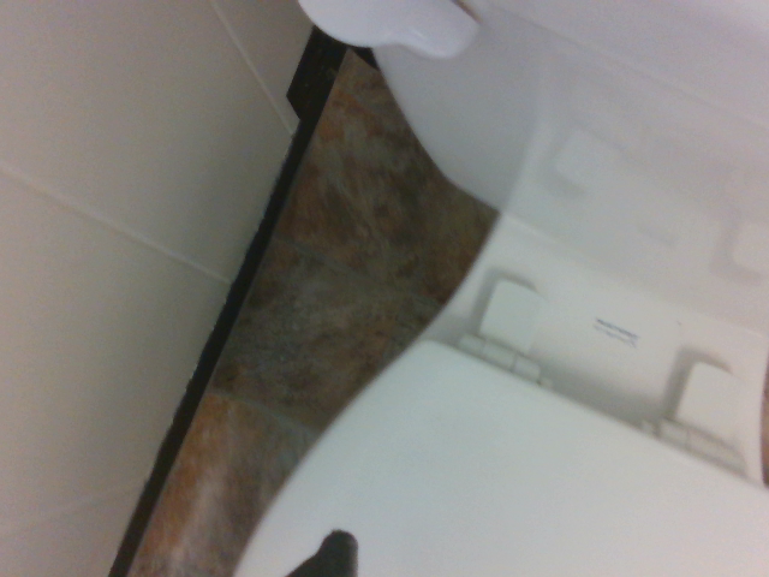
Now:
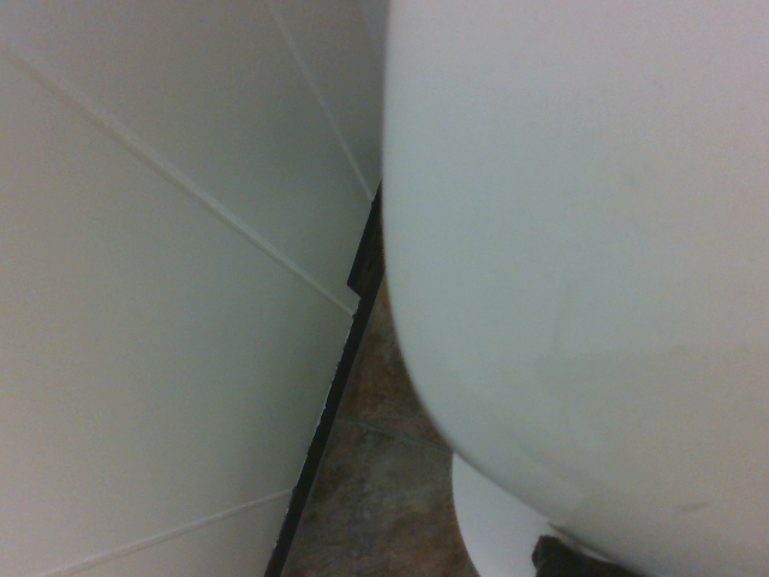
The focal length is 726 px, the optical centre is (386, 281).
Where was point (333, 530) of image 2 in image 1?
[264, 336]
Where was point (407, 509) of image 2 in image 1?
[330, 322]
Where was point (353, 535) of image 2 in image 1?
[281, 341]
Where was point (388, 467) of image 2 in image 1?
[316, 287]
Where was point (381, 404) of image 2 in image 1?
[315, 235]
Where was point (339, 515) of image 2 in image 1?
[270, 324]
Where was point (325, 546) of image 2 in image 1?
[256, 348]
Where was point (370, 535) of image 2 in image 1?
[296, 342]
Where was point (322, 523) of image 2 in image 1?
[255, 330]
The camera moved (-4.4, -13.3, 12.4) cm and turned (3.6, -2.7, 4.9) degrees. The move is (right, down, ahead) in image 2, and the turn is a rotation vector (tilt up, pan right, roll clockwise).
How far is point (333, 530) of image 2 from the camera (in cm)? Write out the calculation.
In image 1: (264, 336)
Lens distortion: small
With the camera's turn undone = (264, 336) rotated by (-3.6, 2.7, -4.9) degrees = (305, 390)
Parallax in y = 390 − 530 = -140 px
Pixels from centre = 390 − 281 = 109 px
Depth = (focal length × move down − pixels from centre × move ahead) / parallax = (726 × (-13.3) − 109 × 12.4) / (-140) = (-9655.8 − 1351.6) / (-140) = -11007.4 / (-140) = 78.6 cm
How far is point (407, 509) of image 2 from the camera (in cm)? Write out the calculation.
In image 1: (330, 322)
Lens distortion: small
With the camera's turn undone = (330, 322) rotated by (-3.6, 2.7, -4.9) degrees = (370, 371)
Parallax in y = 371 − 509 = -138 px
Pixels from centre = 371 − 281 = 90 px
Depth = (focal length × move down − pixels from centre × move ahead) / parallax = (726 × (-13.3) − 90 × 12.4) / (-138) = (-9655.8 − 1116) / (-138) = -10771.8 / (-138) = 78.1 cm
